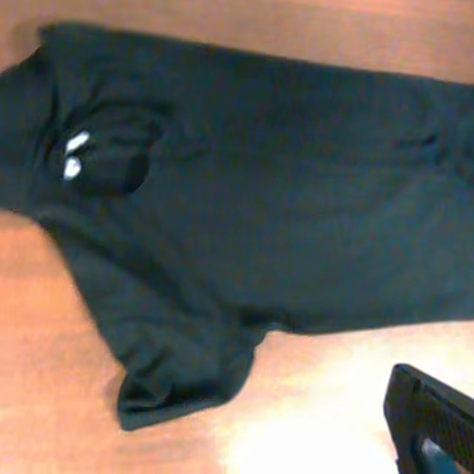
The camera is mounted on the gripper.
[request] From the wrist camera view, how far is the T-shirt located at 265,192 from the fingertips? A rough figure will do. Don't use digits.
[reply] thirty-eight centimetres
